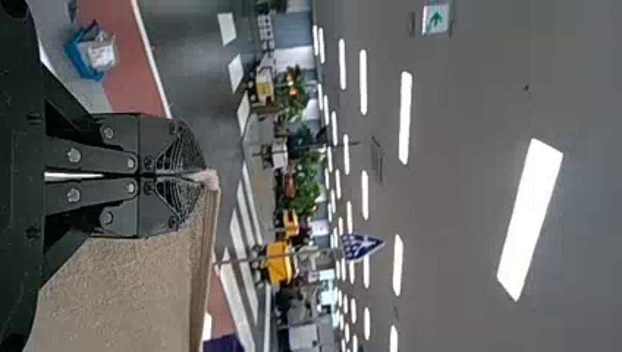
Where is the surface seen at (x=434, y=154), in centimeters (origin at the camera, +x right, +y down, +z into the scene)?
(144.8, -23.3, 371.1)

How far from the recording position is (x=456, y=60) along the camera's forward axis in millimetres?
2953

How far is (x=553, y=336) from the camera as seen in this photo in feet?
7.057

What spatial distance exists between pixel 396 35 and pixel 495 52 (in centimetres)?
230.8

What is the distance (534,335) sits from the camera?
2343 mm

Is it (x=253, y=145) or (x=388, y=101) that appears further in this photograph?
(x=253, y=145)

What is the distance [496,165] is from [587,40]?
111.4 cm

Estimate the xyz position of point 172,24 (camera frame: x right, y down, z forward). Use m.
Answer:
(-1.489, -1.615, 3.381)

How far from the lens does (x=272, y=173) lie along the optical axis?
11015 mm

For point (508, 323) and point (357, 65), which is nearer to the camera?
point (508, 323)

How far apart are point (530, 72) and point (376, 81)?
12.369 feet

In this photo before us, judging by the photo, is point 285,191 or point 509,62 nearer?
point 509,62

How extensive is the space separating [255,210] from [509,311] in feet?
17.951

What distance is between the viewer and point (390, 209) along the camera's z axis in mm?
5730

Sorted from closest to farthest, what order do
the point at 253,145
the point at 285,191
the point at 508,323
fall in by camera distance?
the point at 508,323, the point at 253,145, the point at 285,191

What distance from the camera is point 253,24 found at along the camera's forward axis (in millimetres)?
10768

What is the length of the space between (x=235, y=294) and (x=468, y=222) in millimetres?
3387

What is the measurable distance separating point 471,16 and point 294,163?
30.473ft

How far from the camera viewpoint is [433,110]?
11.802ft

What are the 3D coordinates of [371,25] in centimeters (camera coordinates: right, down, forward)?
(107.4, -264.0, 559.9)

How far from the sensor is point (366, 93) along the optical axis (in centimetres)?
654.0

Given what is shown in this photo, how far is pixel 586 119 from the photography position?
1711 mm

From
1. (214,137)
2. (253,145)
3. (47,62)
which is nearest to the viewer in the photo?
(47,62)
